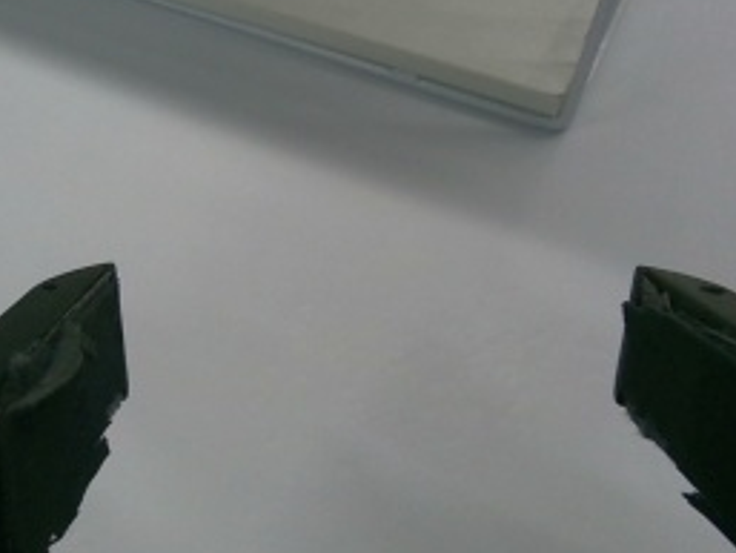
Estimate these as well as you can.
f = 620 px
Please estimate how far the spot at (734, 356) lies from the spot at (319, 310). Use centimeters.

12.8 cm

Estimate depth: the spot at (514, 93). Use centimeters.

21.8 cm

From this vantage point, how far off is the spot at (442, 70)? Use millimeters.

224 mm

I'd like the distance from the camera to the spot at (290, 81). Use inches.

9.4 in

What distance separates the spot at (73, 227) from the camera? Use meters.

0.205 m

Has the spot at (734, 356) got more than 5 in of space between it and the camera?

No

